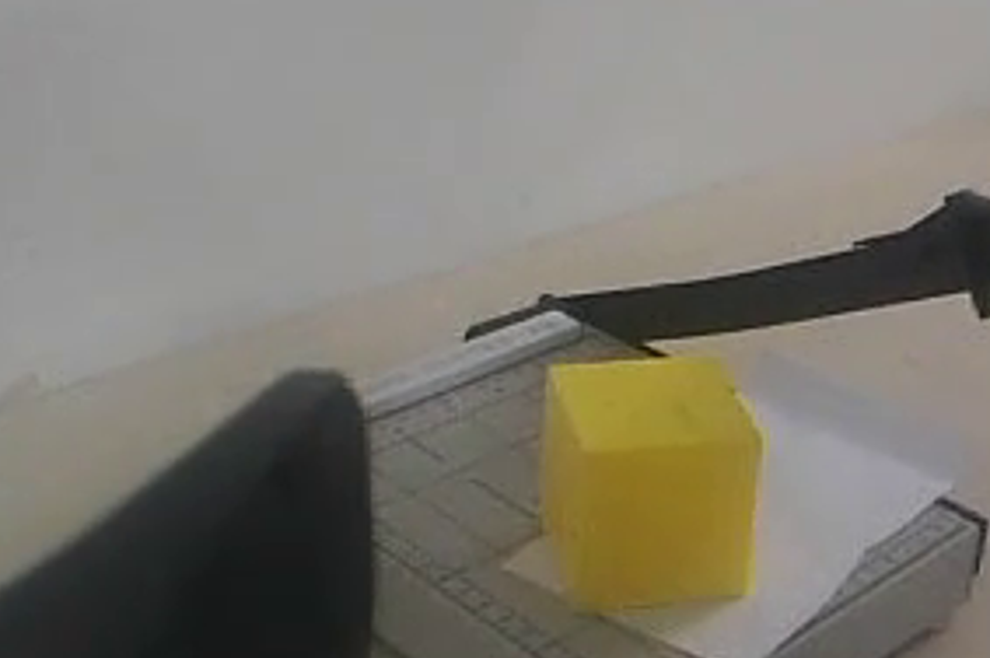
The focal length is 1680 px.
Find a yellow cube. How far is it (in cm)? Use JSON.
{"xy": [648, 474], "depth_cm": 54.7}
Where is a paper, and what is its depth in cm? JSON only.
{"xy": [851, 470], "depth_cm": 65.8}
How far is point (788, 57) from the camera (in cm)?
104.4
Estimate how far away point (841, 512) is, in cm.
62.8
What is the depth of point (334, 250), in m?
0.83
